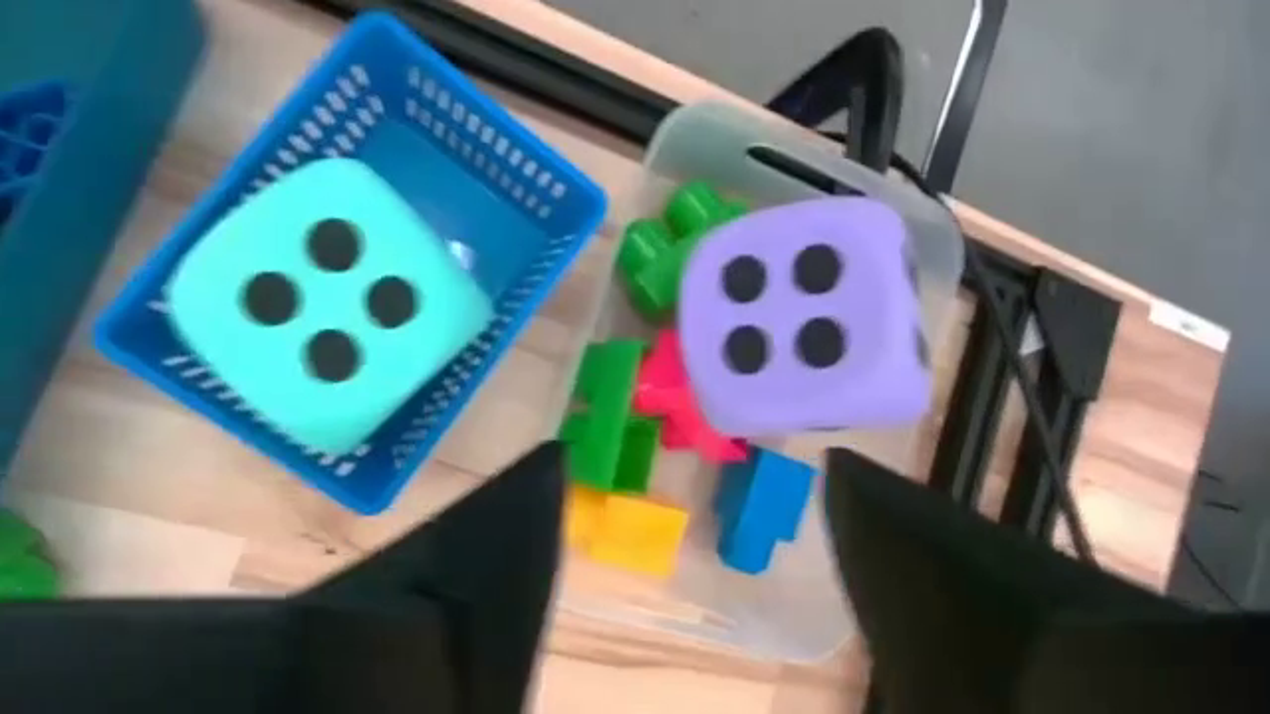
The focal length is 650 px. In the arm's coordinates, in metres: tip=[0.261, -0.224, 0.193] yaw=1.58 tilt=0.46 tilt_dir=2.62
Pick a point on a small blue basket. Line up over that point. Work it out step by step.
Small blue basket: pixel (497, 199)
Where the gripper would land: (562, 414)
Gap right in the picture ≈ -0.028 m
Gap up in the picture ≈ 0.098 m
Picture right, in the arm's axes = (cos(yaw), sin(yaw)) = (cos(1.58), sin(1.58)) = (-0.009, 1.000)
Picture up, in the arm's axes = (-sin(yaw), cos(yaw)) = (-1.000, -0.009)
Move = gap right × picture right + gap up × picture up = -0.028 × (-0.009, 1.000) + 0.098 × (-1.000, -0.009) = (-0.098, -0.029) m
Goal = tip + move = (0.261, -0.224) + (-0.098, -0.029) = (0.163, -0.253) m
Distance to move = √((-0.098)² + (-0.029)²) = 0.102 m
Lined up to begin with (within 0.02 m)? 0.102 ≥ 0.02, so no
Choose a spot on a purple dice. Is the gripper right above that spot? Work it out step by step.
Purple dice: pixel (804, 316)
Where the gripper would land: (562, 414)
Gap right in the picture ≈ 0.072 m
Gap up in the picture ≈ 0.037 m
Picture right, in the arm's axes = (cos(yaw), sin(yaw)) = (cos(1.58), sin(1.58)) = (-0.009, 1.000)
Picture up, in the arm's axes = (-sin(yaw), cos(yaw)) = (-1.000, -0.009)
Move = gap right × picture right + gap up × picture up = 0.072 × (-0.009, 1.000) + 0.037 × (-1.000, -0.009) = (-0.038, 0.072) m
Goal = tip + move = (0.261, -0.224) + (-0.038, 0.072) = (0.223, -0.152) m
Distance to move = √((-0.038)² + 0.072²) = 0.081 m
Lined up (within 0.02 m)? 0.081 ≥ 0.02, so no
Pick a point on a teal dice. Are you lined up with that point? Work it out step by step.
Teal dice: pixel (328, 300)
Where the gripper would land: (562, 414)
Gap right in the picture ≈ -0.083 m
Gap up in the picture ≈ 0.041 m
Picture right, in the arm's axes = (cos(yaw), sin(yaw)) = (cos(1.58), sin(1.58)) = (-0.009, 1.000)
Picture up, in the arm's axes = (-sin(yaw), cos(yaw)) = (-1.000, -0.009)
Move = gap right × picture right + gap up × picture up = -0.083 × (-0.009, 1.000) + 0.041 × (-1.000, -0.009) = (-0.040, -0.083) m
Goal = tip + move = (0.261, -0.224) + (-0.040, -0.083) = (0.221, -0.307) m
Distance to move = √((-0.040)² + (-0.083)²) = 0.092 m
Lined up (within 0.02 m)? 0.092 ≥ 0.02, so no
